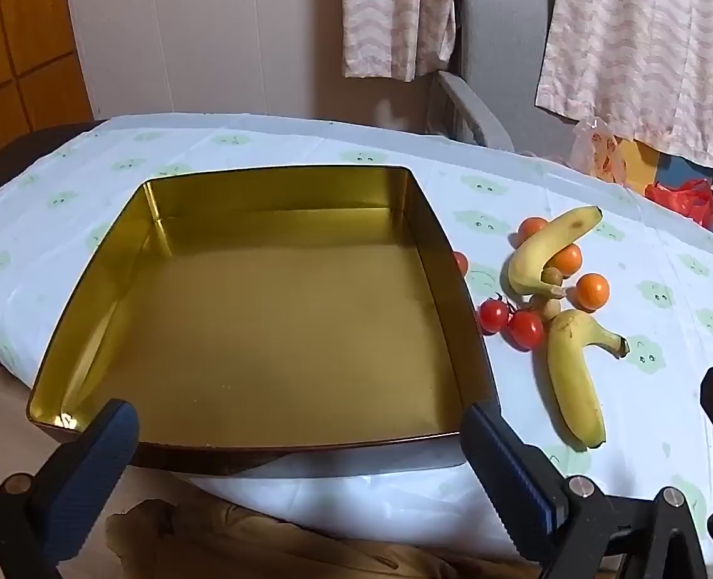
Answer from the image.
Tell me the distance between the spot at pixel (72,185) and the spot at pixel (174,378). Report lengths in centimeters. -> 43.4 centimeters
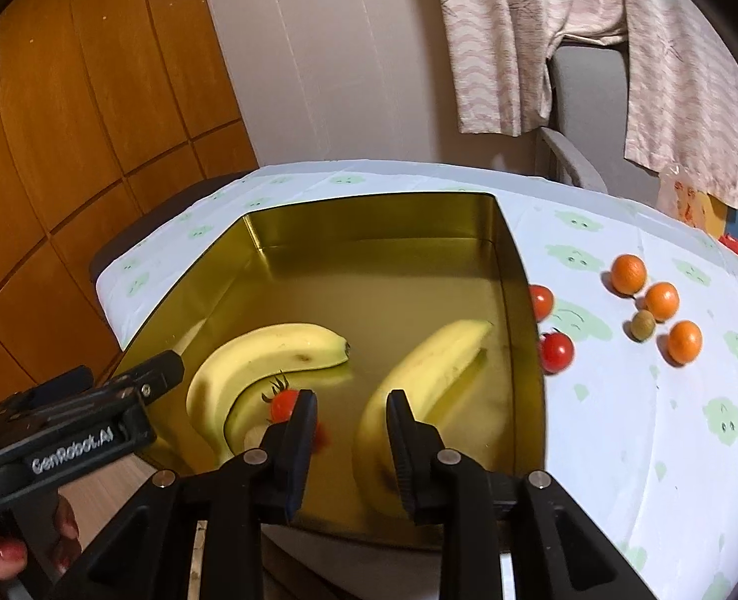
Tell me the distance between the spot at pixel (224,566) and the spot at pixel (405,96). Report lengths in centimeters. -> 139.4 centimeters
